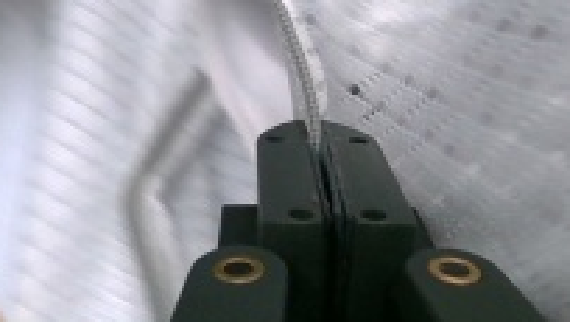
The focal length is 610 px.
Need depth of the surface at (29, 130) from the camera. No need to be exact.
Approximately 19cm.
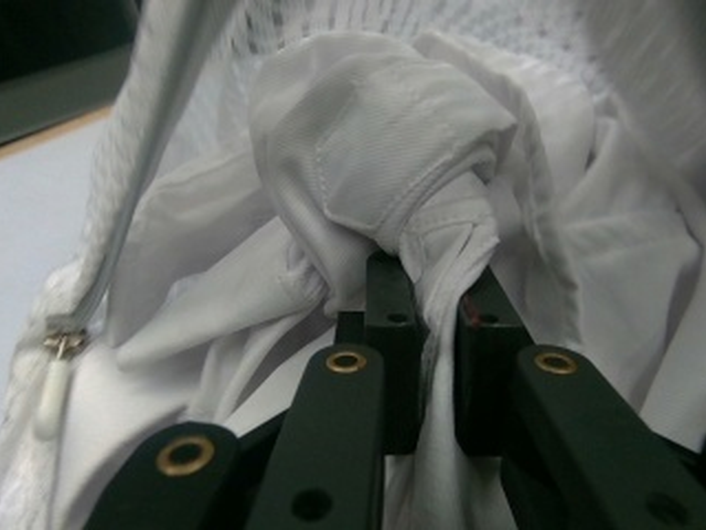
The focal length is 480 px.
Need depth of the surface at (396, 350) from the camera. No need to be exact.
Approximately 8cm.
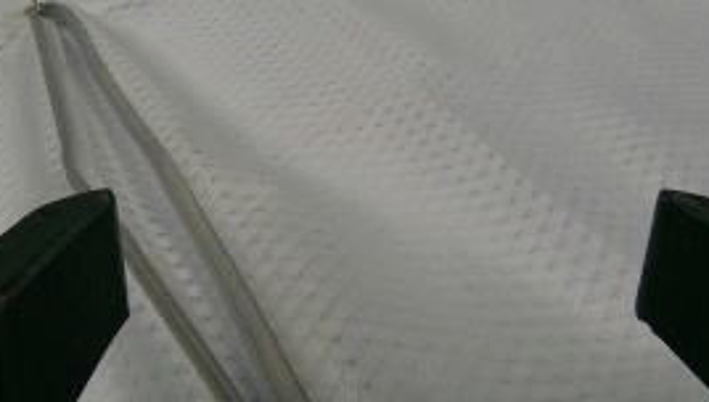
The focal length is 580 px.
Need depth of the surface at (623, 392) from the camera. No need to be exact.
Approximately 15cm.
